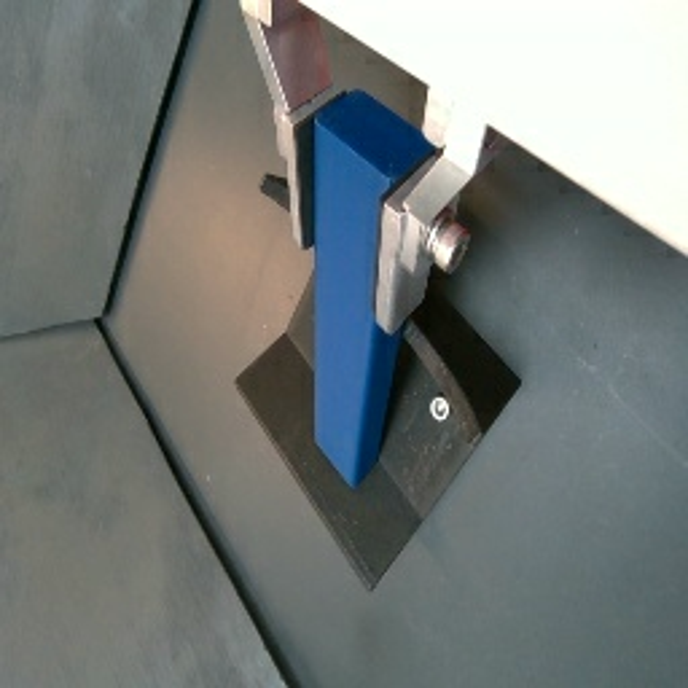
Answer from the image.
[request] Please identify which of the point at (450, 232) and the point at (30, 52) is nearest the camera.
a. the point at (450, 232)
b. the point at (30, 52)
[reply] a. the point at (450, 232)
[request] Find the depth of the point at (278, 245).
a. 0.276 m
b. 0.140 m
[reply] a. 0.276 m
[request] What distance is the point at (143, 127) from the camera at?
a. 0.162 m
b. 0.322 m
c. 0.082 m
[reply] b. 0.322 m
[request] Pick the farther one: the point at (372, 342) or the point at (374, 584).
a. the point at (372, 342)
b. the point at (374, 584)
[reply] b. the point at (374, 584)
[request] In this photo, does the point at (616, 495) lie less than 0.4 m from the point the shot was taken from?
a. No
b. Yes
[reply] b. Yes
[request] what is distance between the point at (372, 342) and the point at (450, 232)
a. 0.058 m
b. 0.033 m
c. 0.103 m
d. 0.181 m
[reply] a. 0.058 m
